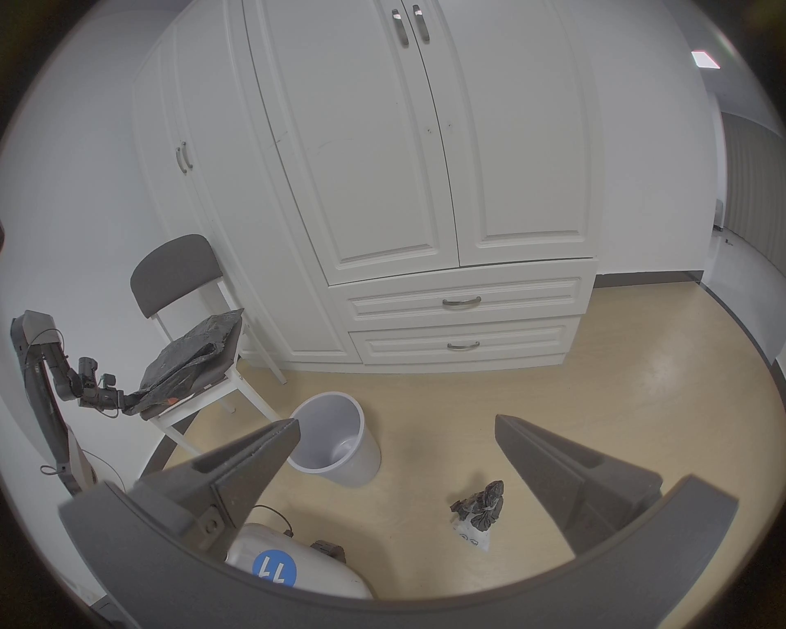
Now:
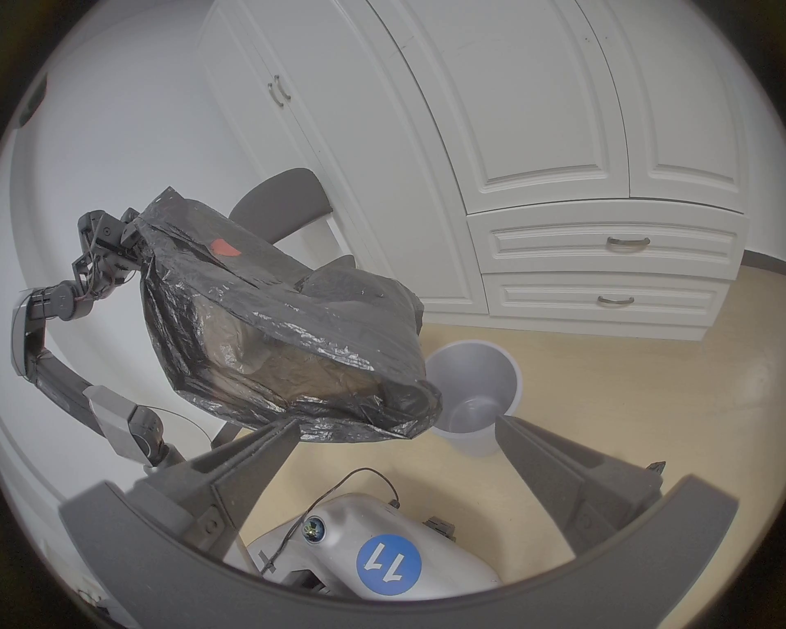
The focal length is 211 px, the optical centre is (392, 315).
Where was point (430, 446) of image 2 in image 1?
[316, 483]
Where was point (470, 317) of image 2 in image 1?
[349, 365]
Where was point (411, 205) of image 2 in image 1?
[285, 276]
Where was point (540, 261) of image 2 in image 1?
[392, 321]
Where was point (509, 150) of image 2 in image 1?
[355, 236]
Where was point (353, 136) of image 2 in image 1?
[239, 214]
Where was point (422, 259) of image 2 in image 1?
[300, 320]
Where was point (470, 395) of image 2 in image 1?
[345, 436]
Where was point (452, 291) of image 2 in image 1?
[328, 345]
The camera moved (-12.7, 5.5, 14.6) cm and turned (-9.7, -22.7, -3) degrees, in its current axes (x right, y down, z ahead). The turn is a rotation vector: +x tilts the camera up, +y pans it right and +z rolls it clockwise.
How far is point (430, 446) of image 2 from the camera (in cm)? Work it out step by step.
Match in image 1: (316, 483)
Lens distortion: too large to triangulate
Estimated depth ~ 54.4 cm
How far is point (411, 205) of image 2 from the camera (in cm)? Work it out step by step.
Match in image 1: (285, 276)
Lens distortion: too large to triangulate
Estimated depth ~ 57.1 cm
